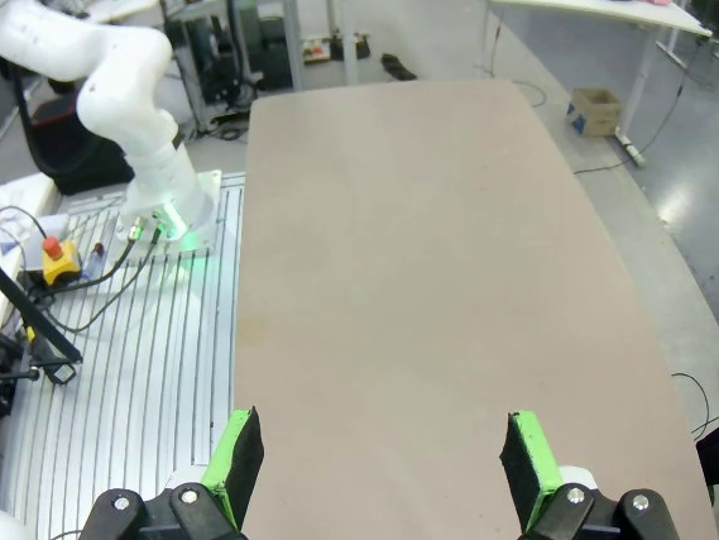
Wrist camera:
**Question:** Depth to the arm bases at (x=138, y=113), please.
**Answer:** I'd say 0.653 m.

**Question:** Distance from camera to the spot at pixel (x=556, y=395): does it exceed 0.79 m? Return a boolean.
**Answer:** false

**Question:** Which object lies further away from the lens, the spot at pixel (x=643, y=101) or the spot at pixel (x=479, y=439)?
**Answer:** My answer is the spot at pixel (x=643, y=101).

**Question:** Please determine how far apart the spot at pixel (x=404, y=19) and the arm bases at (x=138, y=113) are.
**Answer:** It comes to 3.286 m.

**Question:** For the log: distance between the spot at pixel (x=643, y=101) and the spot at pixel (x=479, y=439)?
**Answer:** It comes to 3.140 m.

